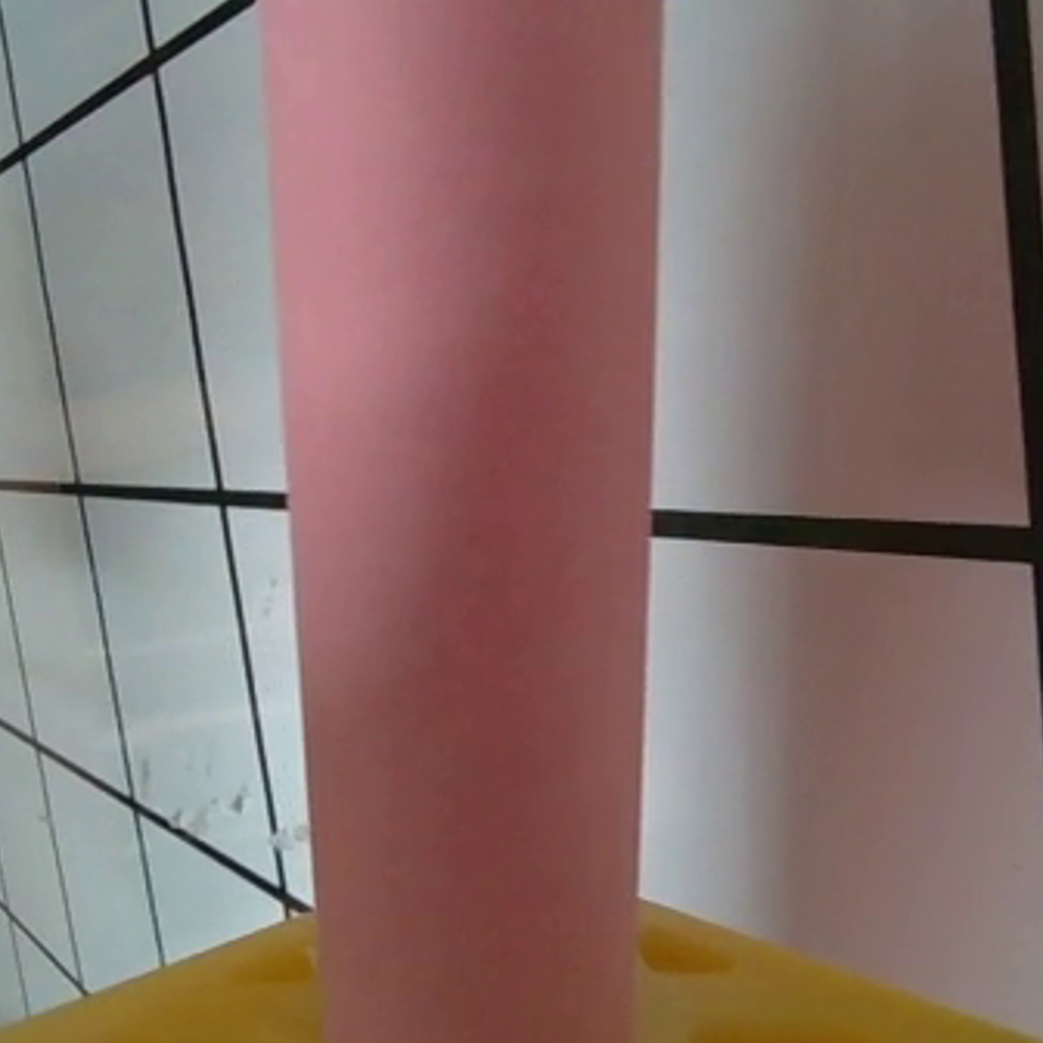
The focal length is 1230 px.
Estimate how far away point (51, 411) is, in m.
0.380
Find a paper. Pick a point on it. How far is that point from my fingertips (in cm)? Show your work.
Where the fingertips would meet: pixel (479, 959), depth ~ 9.3 cm
Paper: pixel (454, 370), depth ~ 4.2 cm
Ahead = object depth - fingertip depth = 4.2 - 9.3 = -5.1 cm
Right of the fingertips ~ -0.2 cm
Down from the fingertips ~ -3.9 cm
Total distance = sqrt(ahead**2 + right**2 + down**2) = sqrt((-5.1)**2 + (-0.2)**2 + (-3.9)**2) = 6.4 cm
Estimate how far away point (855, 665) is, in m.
0.150
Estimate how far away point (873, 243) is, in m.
0.136
